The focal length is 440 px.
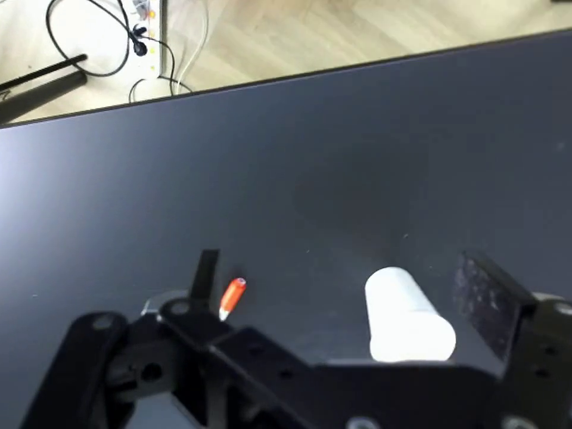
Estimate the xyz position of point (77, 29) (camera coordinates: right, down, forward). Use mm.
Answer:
(-576, -511, 1175)

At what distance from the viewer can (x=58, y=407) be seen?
7.9 cm

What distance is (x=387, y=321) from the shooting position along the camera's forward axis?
48.0cm

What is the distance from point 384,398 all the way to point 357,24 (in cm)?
123.1

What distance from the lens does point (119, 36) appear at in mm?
1182

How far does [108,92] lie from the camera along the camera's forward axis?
1255 millimetres

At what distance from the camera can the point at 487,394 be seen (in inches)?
3.47

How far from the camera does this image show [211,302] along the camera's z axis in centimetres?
13.1

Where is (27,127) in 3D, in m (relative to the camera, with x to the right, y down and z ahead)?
(-0.292, -0.098, 0.476)

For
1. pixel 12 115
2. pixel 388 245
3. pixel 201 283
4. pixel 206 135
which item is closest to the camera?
pixel 201 283

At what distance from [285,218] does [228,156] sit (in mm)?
104

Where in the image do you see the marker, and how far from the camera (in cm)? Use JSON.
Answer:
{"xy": [233, 295], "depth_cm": 56.2}

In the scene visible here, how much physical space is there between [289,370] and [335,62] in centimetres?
122.9

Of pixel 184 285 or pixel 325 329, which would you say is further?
pixel 325 329

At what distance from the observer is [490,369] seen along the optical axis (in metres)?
0.65

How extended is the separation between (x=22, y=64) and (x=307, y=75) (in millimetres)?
1124

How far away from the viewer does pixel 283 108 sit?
47.5 centimetres

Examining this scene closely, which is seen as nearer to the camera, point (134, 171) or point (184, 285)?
point (134, 171)
